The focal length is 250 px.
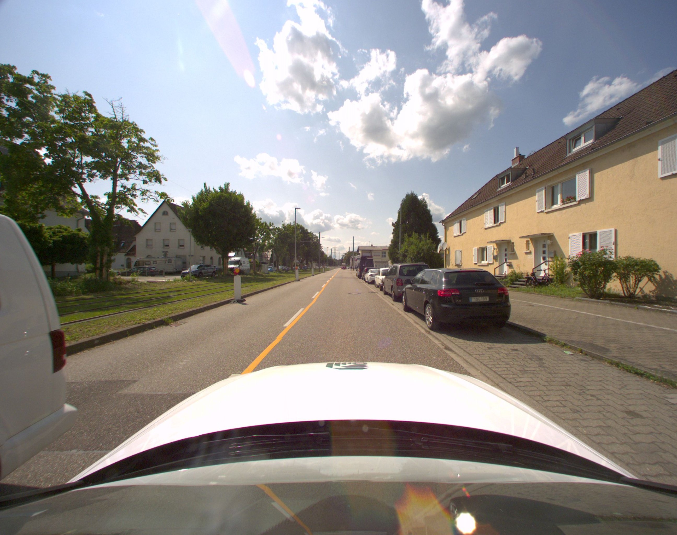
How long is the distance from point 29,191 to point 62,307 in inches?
761

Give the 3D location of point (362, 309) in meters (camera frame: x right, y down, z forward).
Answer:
(0.68, 1.55, 9.17)

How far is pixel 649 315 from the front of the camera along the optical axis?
6.46 m

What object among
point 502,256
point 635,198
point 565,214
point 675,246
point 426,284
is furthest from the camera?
point 502,256

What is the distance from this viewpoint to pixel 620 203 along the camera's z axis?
33.9 ft

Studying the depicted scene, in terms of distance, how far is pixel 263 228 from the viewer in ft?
146

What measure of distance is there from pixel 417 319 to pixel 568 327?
3.23m

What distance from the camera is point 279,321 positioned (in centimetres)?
734

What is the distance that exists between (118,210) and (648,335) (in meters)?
28.4

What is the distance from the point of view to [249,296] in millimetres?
13362

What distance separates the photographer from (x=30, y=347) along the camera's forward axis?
160 cm

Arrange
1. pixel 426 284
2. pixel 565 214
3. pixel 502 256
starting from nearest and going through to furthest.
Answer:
pixel 426 284, pixel 565 214, pixel 502 256

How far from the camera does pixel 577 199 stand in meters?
12.1

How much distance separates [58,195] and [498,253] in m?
27.2

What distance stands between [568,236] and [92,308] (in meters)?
17.1

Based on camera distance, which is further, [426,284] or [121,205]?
[121,205]

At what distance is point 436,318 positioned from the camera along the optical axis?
18.6 feet

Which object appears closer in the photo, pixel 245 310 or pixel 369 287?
pixel 245 310

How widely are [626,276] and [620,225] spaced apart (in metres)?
2.09

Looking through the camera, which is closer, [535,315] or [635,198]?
[535,315]

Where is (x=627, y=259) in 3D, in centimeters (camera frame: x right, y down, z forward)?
(999, -22, 890)

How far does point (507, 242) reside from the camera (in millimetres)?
17346

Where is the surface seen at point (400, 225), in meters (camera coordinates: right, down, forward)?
(8.72, -6.12, 38.48)
